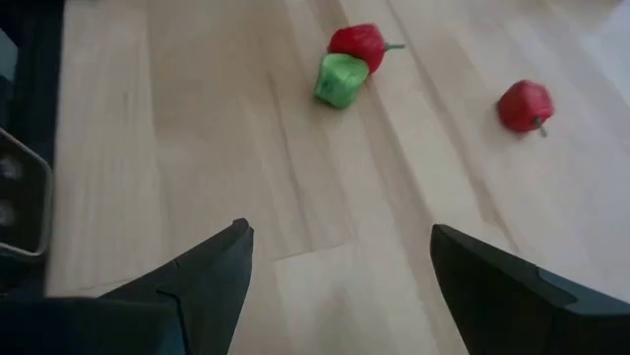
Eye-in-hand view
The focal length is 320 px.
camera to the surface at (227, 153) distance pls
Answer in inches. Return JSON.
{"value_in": 6.8}
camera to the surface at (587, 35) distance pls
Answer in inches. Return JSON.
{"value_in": 12.3}
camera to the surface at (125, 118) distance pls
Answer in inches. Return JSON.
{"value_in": 6.6}
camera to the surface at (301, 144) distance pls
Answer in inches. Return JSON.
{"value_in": 7.3}
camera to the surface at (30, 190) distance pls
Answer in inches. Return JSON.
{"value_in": 4.9}
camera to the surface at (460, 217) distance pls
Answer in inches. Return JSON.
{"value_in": 7.3}
